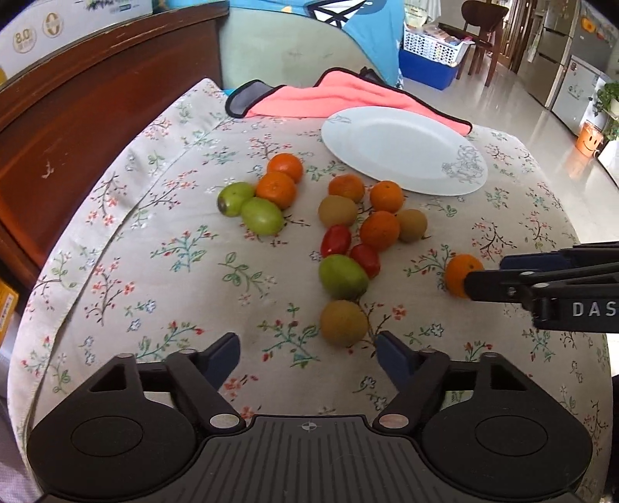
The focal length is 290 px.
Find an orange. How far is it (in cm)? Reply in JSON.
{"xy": [379, 231], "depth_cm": 20.7}
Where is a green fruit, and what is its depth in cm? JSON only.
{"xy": [344, 278], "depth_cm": 18.4}
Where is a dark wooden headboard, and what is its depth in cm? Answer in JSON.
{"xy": [138, 60], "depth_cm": 22.8}
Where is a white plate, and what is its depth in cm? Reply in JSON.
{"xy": [402, 147], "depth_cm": 31.6}
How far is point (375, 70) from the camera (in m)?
0.392
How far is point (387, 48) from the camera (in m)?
0.358
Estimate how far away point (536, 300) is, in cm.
9.9
